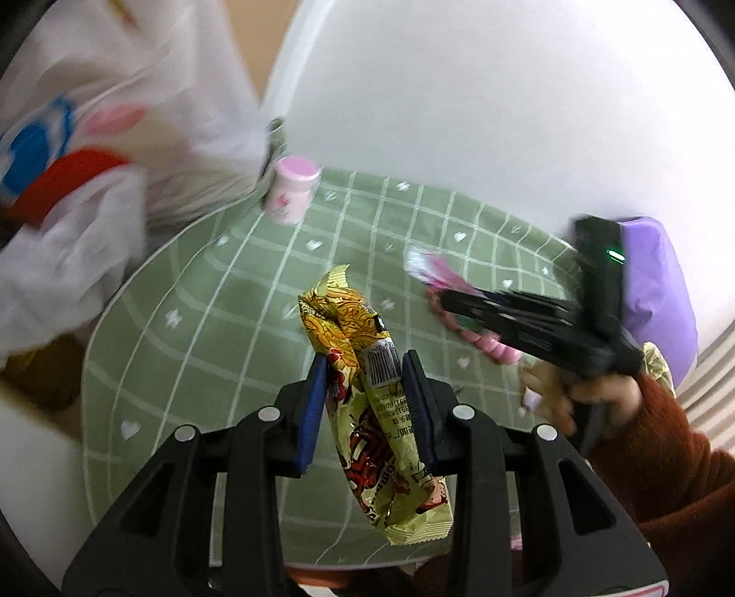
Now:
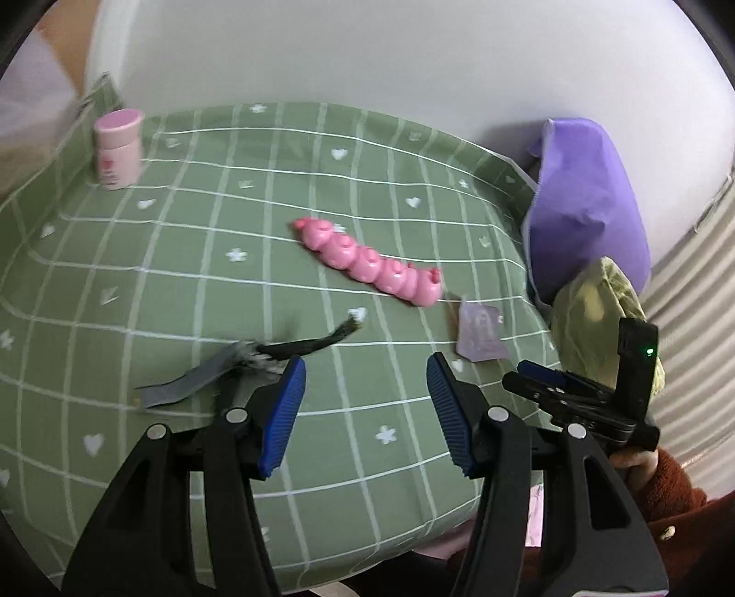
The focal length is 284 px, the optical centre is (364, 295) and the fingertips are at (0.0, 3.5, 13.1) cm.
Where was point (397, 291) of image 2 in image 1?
[490, 351]
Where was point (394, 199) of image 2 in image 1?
[494, 279]
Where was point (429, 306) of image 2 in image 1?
[509, 365]
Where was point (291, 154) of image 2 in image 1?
[425, 230]
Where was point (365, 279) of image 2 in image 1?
[471, 339]
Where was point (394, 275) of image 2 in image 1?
[491, 339]
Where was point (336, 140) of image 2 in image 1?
[459, 225]
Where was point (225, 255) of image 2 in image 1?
[380, 304]
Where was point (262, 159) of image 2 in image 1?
[402, 229]
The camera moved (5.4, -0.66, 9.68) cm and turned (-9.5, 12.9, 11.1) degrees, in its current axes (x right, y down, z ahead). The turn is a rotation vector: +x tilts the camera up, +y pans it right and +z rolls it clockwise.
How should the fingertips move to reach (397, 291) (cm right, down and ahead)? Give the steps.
Same point in image 1: (490, 351)
Lens distortion: too large to triangulate
Estimated depth ≈ 24.7 cm
Right of the camera = (x - centre x) × depth / focal length = (397 - 364) × 24.7 / 284 = 2.9 cm
Down from the camera = (y - centre y) × depth / focal length = (291 - 295) × 24.7 / 284 = -0.3 cm
From the fingertips = (right, down, depth) - fingertips = (2.9, -0.3, 24.7) - (0.0, 3.5, 13.1) = (2.9, -3.8, 11.6) cm
Would closing now pinch that exact spot? no
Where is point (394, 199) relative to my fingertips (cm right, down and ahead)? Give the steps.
Same point in image 1: (494, 279)
Lens distortion: too large to triangulate
Estimated depth ≈ 31.8 cm
Right of the camera ≈ 3.5 cm
Down from the camera ≈ -11.2 cm
From the fingertips = (right, down, depth) - fingertips = (3.5, -11.2, 31.8) - (0.0, 3.5, 13.1) = (3.5, -14.7, 18.7) cm
Would closing now pinch that exact spot? no
